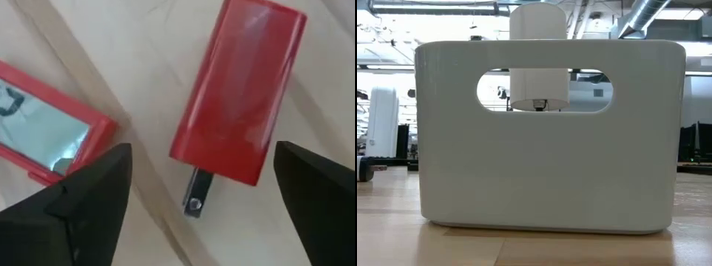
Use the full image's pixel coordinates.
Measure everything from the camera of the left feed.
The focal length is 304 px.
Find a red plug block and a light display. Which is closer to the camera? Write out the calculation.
Red plug block: at (238, 85), depth ≈ 8.4 cm
Light display: at (19, 118), depth ≈ 12.1 cm
Comparison: 8.4 < 12.1
Closer to the camera: red plug block
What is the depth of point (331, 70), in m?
0.139
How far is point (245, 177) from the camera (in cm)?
8.1
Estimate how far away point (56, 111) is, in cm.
12.2
